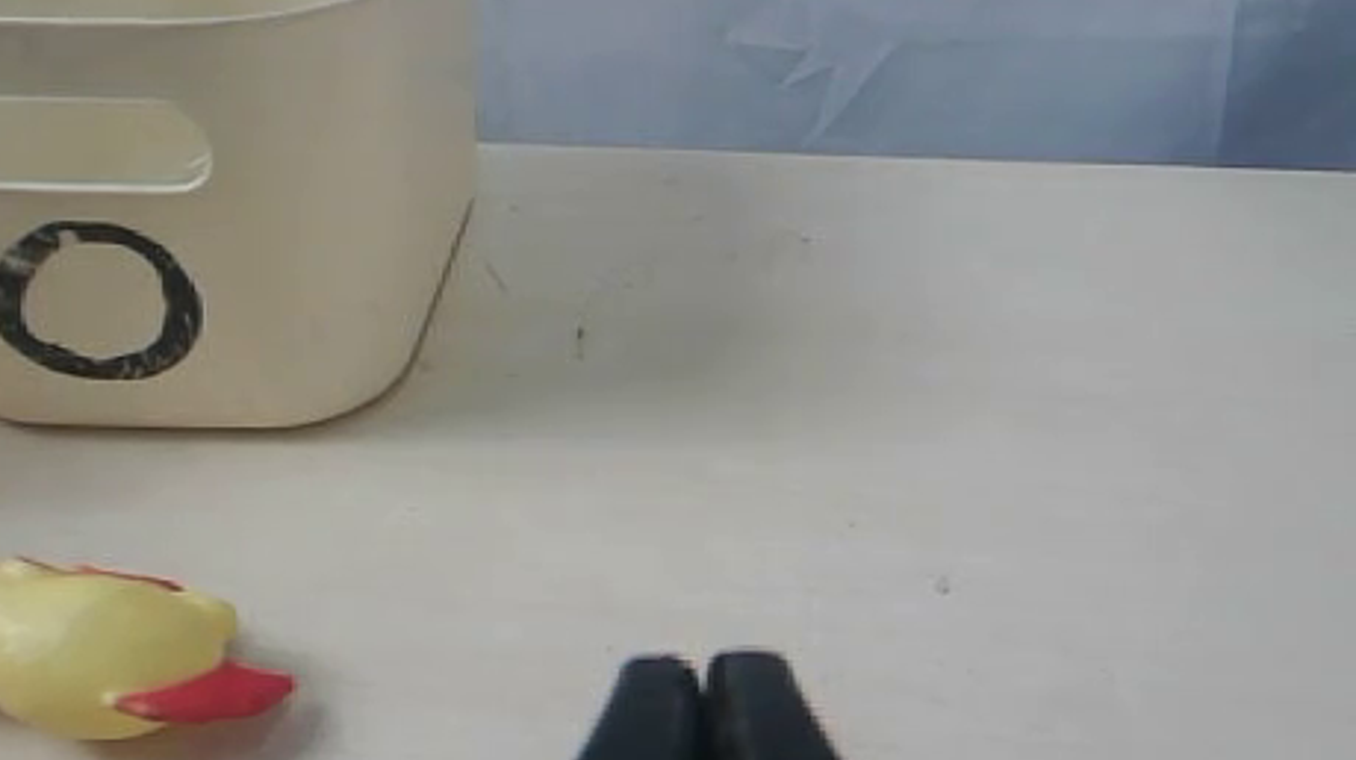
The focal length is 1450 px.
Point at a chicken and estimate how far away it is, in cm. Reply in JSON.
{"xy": [95, 655], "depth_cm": 34.8}
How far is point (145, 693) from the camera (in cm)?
34.9
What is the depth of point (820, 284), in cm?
57.9
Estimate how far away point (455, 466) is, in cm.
47.3
